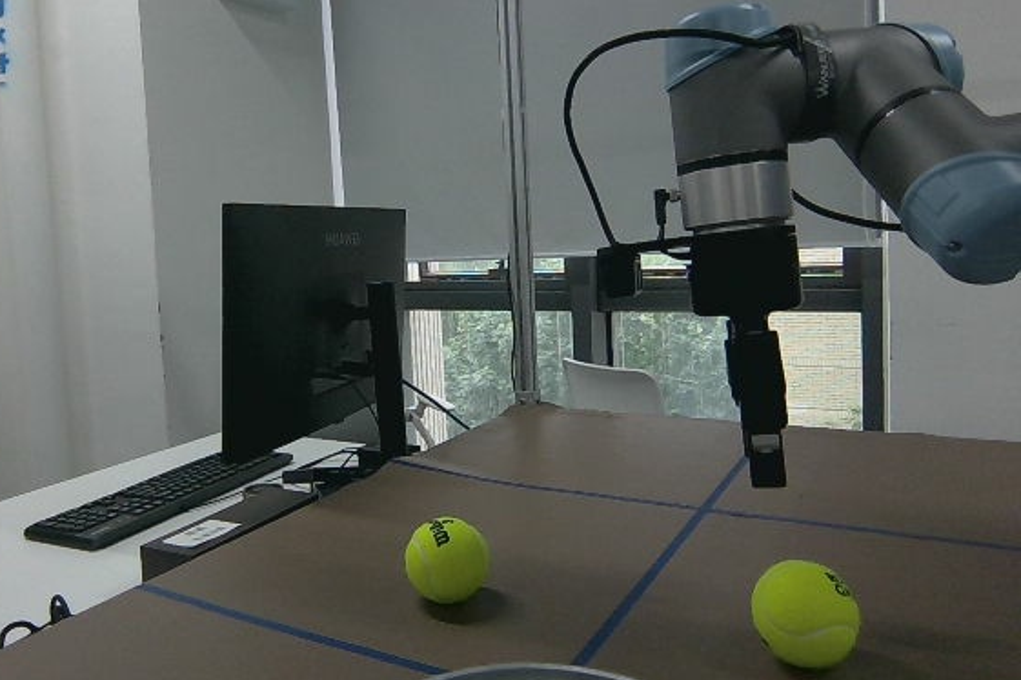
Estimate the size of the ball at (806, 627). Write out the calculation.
Actual size ≈ 6.7 cm
Endpoints: (806, 560), (806, 668)
Size in pixels = 668 - 560 = 108 px
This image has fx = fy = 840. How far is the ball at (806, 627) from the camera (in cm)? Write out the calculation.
Depth = focal length · actual size / size in pixels = 840 · 6.7 / 108 = 52.1 cm
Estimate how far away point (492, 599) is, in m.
0.691
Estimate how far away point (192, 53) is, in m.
2.393
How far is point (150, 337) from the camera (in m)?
2.312
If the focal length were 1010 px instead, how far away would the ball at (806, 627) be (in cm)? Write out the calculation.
Depth = focal length · actual size / size in pixels = 1010 · 6.7 / 108 = 62.7 cm
